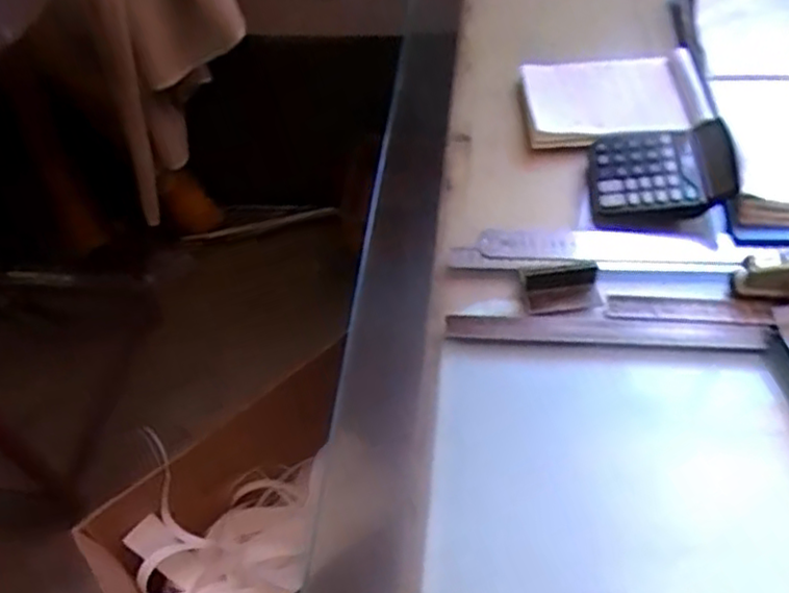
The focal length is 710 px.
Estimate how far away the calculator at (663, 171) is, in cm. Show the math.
Opposite edges: (587, 188), (737, 163)
Actual span ≈ 16.3 cm
Apparent span = √((737 - 587)² + (188 - 163)²) = 152 px
Distance = focal length × actual span / apparent span = 710 × 16.3 / 152 = 76.1 cm
